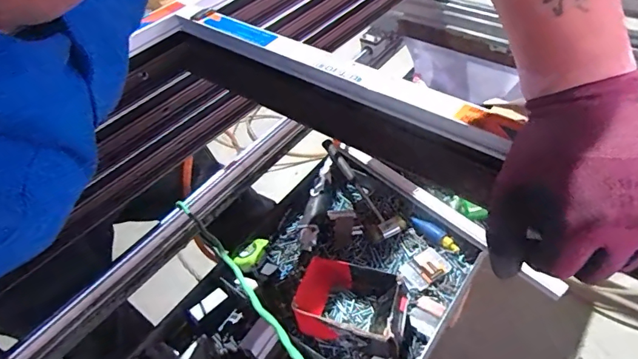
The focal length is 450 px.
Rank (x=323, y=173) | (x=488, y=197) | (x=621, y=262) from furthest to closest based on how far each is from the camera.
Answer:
(x=323, y=173)
(x=488, y=197)
(x=621, y=262)

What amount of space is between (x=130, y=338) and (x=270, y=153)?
0.496 meters

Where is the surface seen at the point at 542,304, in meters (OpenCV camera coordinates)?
(0.714, 0.400, 1.444)

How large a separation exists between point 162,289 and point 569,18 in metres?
1.474

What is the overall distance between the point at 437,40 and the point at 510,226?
2.786 ft

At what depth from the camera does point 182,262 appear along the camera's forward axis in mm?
1651

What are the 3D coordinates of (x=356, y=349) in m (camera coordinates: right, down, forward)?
(0.065, 0.291, 0.773)

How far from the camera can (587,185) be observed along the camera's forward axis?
0.281m

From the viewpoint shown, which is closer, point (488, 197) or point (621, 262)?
point (621, 262)

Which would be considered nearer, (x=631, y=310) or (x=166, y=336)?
(x=166, y=336)

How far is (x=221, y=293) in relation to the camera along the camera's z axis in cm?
85.3

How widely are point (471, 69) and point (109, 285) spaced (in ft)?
2.924

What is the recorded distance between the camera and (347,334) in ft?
2.404

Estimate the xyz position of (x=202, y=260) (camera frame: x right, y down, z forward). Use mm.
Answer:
(-428, 297, 1656)

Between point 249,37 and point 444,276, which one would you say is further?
point 444,276

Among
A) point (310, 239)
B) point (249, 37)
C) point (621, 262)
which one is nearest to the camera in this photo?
point (621, 262)

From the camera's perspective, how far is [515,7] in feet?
1.030

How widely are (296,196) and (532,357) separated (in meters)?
0.896

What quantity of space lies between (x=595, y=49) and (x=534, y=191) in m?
0.101

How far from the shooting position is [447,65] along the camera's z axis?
1.088 m

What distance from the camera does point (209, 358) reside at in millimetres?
791

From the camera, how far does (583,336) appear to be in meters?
1.357

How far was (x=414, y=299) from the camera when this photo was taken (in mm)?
830
